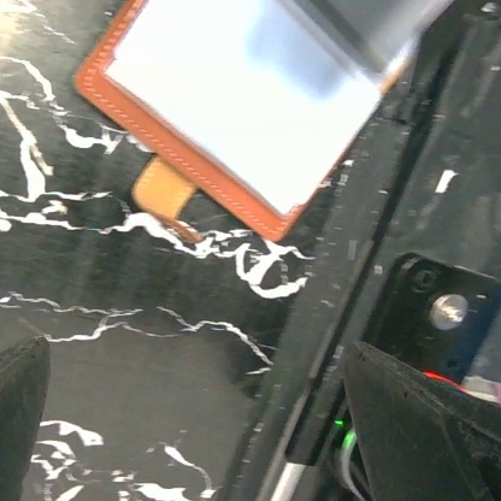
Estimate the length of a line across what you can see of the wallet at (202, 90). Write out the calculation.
Physical span ≈ 10.2 cm
Edge pixels: (110, 27), (327, 177)
Span in pixels = √((327 - 110)² + (177 - 27)²) = 264 px
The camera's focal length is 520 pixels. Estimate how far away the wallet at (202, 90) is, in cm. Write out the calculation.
Distance = focal length · physical span / span in pixels = 520 · 10.2 / 264 = 20.1 cm
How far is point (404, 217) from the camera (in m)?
0.255
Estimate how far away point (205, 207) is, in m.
0.224
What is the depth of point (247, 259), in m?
0.236
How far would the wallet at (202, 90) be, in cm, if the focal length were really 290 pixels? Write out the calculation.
Distance = focal length · physical span / span in pixels = 290 · 10.2 / 264 = 11.2 cm
